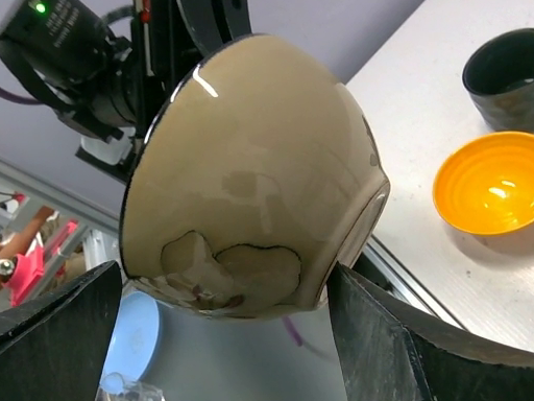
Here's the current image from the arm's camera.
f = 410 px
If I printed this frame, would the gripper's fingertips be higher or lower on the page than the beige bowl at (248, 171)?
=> Lower.
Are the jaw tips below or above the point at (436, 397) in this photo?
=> Above.
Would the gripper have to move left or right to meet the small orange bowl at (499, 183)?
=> right
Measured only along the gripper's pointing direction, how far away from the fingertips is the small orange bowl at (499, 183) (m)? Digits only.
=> 0.255
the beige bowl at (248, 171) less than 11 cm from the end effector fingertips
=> Yes.
